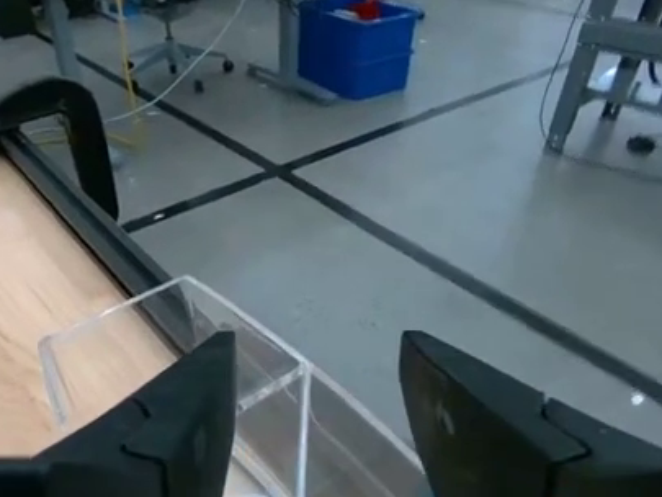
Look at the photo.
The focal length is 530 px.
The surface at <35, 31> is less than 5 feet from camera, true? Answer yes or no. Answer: No.
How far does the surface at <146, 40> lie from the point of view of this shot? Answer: 10.7 feet.
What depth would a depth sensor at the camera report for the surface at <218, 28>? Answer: 11.6 feet.
